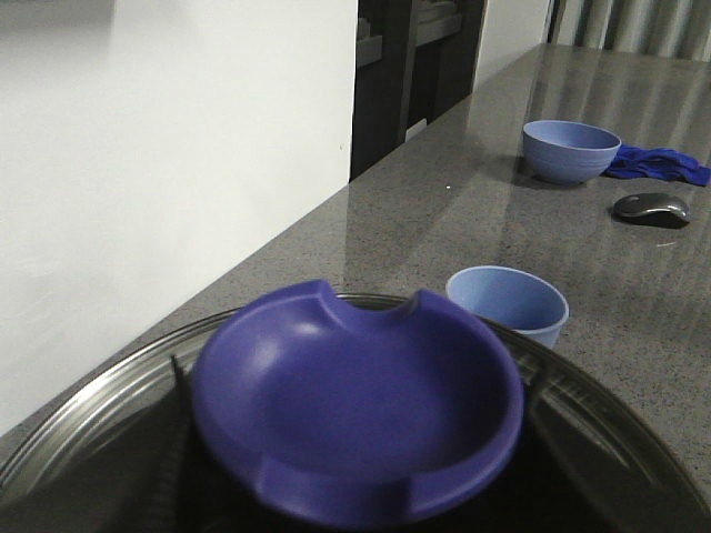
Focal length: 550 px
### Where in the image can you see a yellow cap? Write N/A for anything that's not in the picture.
N/A

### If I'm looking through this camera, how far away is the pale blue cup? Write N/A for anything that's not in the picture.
428 mm

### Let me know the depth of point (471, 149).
1008 mm

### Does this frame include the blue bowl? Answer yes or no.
yes

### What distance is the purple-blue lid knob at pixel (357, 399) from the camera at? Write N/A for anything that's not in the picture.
91 mm

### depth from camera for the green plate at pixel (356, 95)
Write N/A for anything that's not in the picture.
N/A

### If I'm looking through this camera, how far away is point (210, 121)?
502 mm

